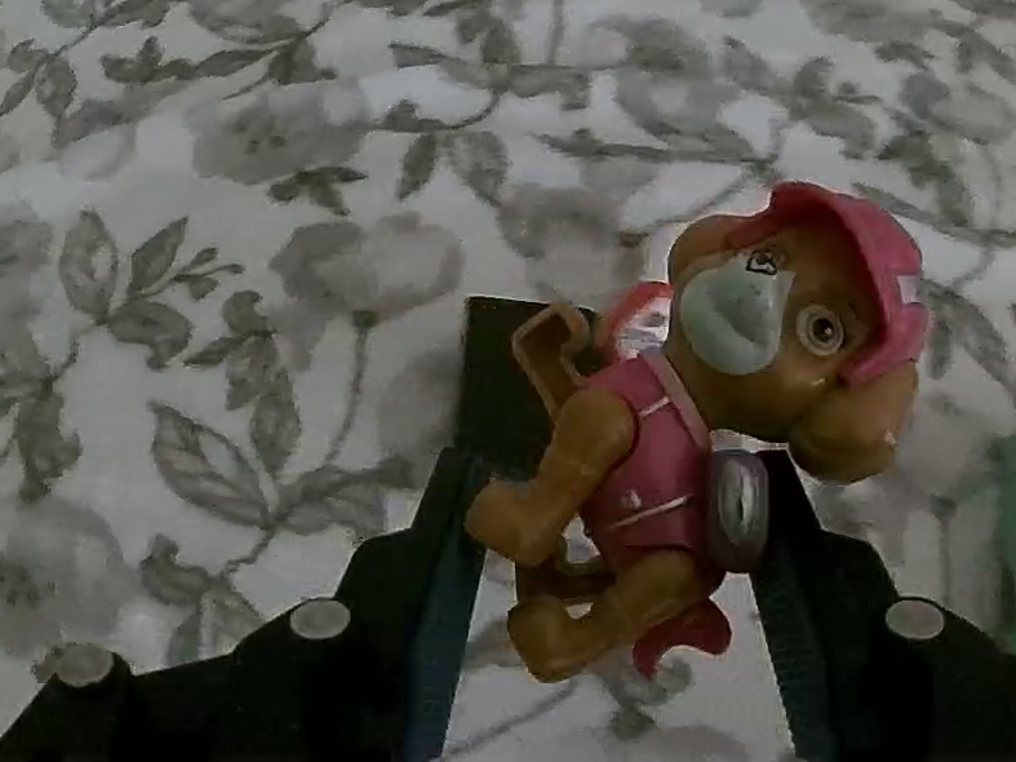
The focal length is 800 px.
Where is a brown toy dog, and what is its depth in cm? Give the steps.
Location: (793, 322)
Endpoints: (504, 556), (923, 311)
Size in the image = √((923 − 504)² + (556 − 311)²) = 485 px
Real size ≈ 6.5 cm
Distance from the camera = focal length × real size ÷ size in the image = 800 × 6.5 ÷ 485 = 10.7 cm
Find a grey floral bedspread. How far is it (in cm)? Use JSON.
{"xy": [26, 275], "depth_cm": 24.5}
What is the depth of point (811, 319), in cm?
10.4
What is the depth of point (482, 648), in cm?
21.6
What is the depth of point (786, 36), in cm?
36.9
